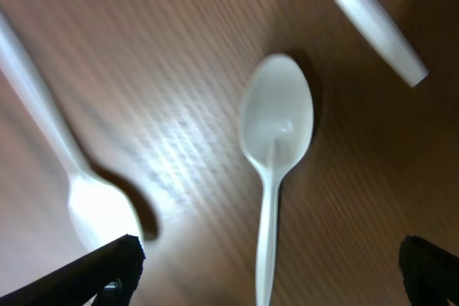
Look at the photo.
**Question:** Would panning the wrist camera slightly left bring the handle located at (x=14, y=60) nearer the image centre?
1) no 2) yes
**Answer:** 2)

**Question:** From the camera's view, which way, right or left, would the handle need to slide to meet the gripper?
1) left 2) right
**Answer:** 2)

